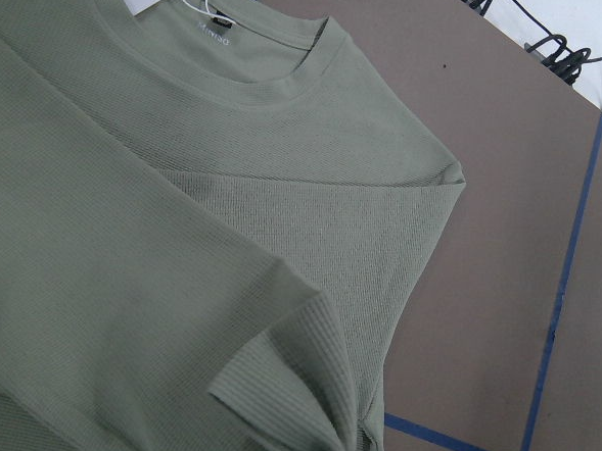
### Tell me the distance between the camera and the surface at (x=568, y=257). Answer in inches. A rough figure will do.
It's 19 inches away.

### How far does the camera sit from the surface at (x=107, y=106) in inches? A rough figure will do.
Depth: 13 inches.

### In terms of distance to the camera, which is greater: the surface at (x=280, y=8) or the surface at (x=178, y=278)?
Looks like the surface at (x=280, y=8).

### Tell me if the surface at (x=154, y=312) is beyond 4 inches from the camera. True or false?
True

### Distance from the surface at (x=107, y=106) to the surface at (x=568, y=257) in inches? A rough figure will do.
18 inches or so.

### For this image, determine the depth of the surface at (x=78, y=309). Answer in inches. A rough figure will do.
The surface at (x=78, y=309) sits about 10 inches away.

